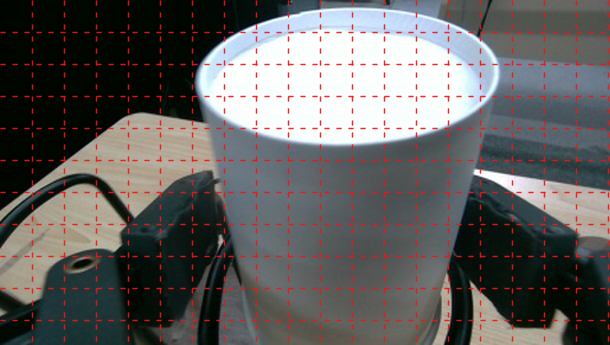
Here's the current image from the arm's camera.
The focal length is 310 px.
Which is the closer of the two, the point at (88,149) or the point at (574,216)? The point at (574,216)
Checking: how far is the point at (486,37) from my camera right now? 114.9 cm
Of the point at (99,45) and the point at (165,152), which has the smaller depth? The point at (165,152)
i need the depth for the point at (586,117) 142.3 cm
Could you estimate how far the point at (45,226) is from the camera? 30.7 cm
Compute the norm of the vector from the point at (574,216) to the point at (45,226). 49.4 cm
